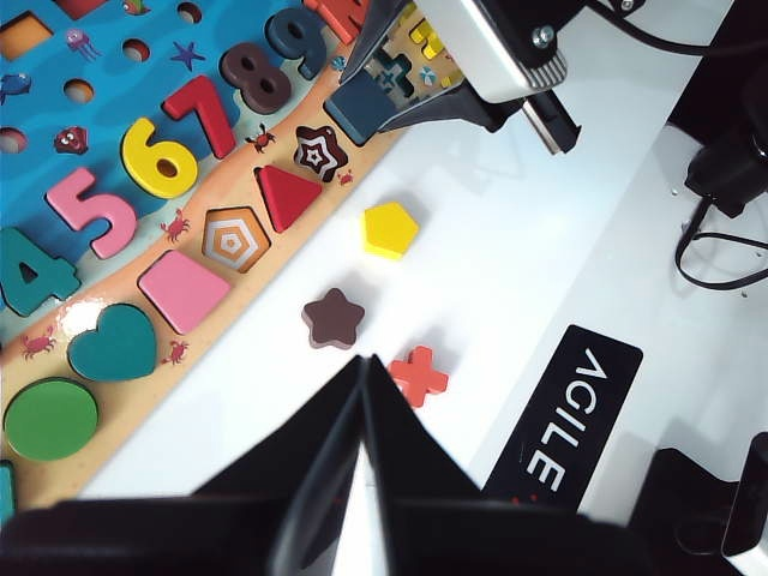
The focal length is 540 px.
### Give me the range from the camera to the teal heart.
(A) 24.9 centimeters
(B) 16.4 centimeters
(C) 37.8 centimeters
A

### Determine whether the pink square is narrower than 2 centimeters.
(A) Yes
(B) No
B

### Which is nearer to the camera, would you say: the red triangle or the green circle?
(A) the red triangle
(B) the green circle
B

